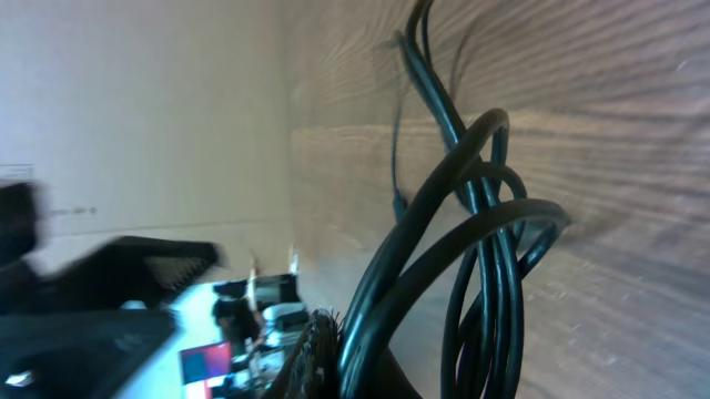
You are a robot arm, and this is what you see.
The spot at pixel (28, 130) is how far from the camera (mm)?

695

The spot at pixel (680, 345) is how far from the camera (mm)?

159

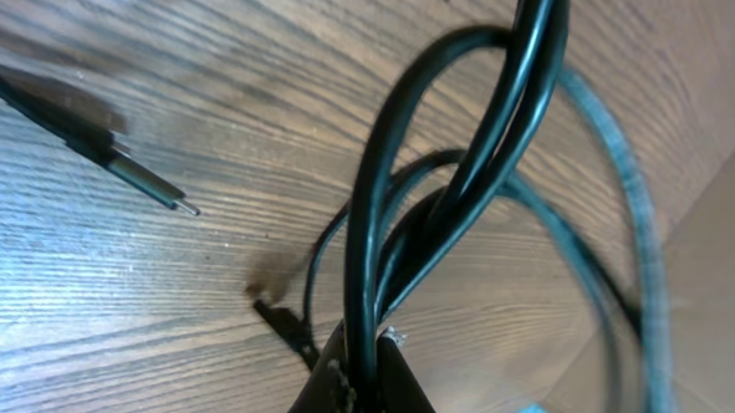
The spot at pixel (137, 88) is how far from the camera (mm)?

147

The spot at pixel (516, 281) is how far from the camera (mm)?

426

